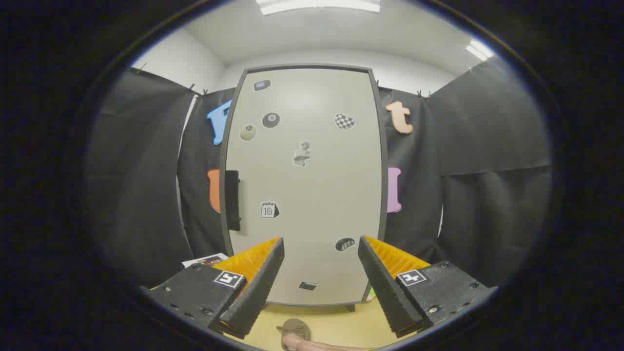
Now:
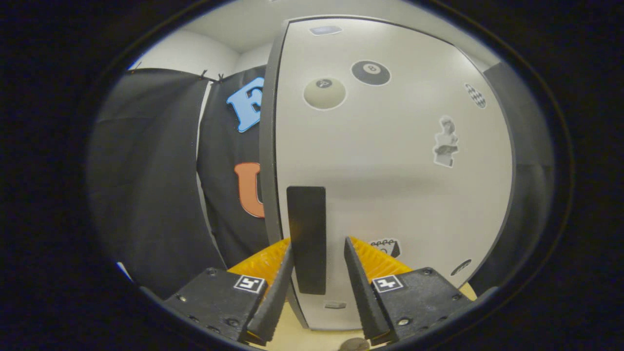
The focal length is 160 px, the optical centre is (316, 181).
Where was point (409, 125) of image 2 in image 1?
[281, 147]
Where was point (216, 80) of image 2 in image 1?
[201, 94]
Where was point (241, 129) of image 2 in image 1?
[215, 142]
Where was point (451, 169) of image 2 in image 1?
[304, 168]
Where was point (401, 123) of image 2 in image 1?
[278, 146]
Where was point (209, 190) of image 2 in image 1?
[185, 190]
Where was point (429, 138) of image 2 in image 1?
[291, 152]
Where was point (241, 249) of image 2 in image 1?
[206, 241]
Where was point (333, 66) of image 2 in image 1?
[255, 117]
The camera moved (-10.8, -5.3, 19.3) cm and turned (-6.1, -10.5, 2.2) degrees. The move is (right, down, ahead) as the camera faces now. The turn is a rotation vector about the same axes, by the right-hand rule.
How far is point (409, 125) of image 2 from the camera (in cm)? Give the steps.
Match in image 1: (281, 147)
Lens distortion: too large to triangulate
Depth ≈ 12.8 cm
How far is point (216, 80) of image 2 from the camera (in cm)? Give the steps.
Match in image 1: (201, 94)
Lens distortion: too large to triangulate
Depth ≈ 71.3 cm
